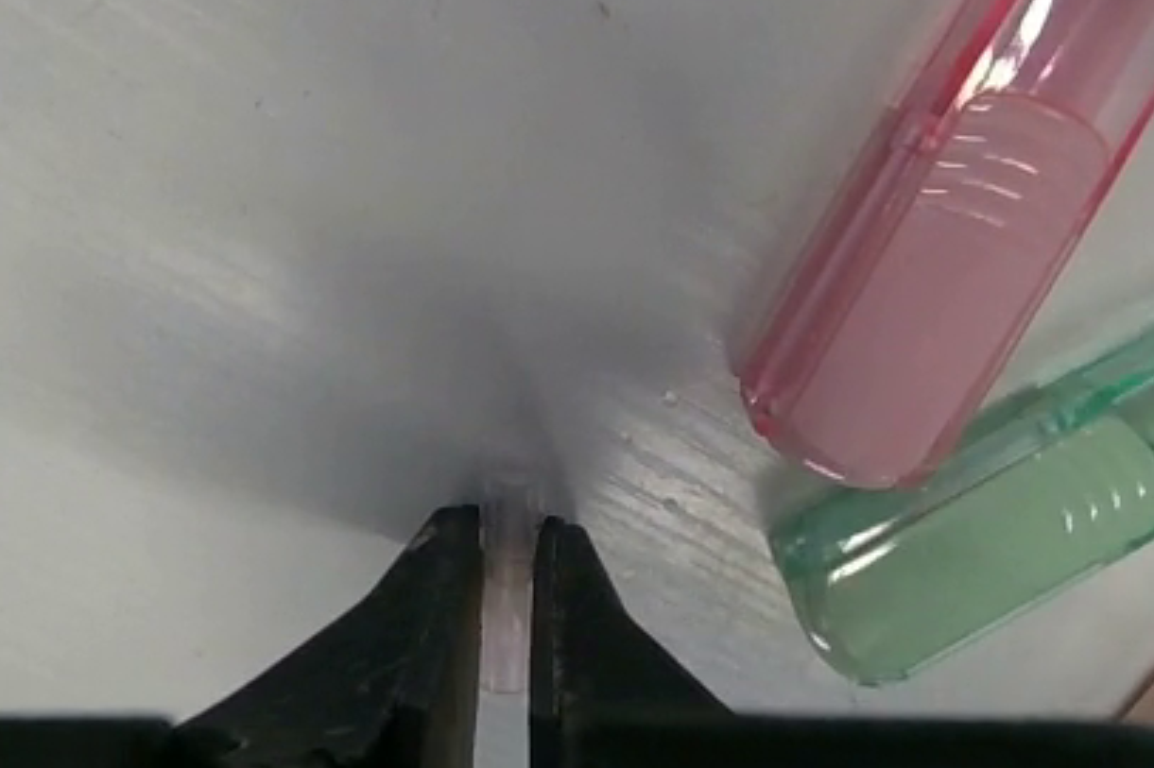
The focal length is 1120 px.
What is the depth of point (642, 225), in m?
0.131
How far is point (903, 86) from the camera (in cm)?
12.6
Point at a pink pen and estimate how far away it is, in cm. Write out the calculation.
Pixel: (990, 165)
Edge pixels: (933, 48), (1120, 161)
Size in pixels = sqrt((1120 - 933)^2 + (161 - 48)^2) = 218 px
Real size: about 2.5 cm
Distance from the camera = focal length * real size / size in pixels = 1120 * 2.5 / 218 = 12.8 cm
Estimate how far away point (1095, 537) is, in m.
0.143
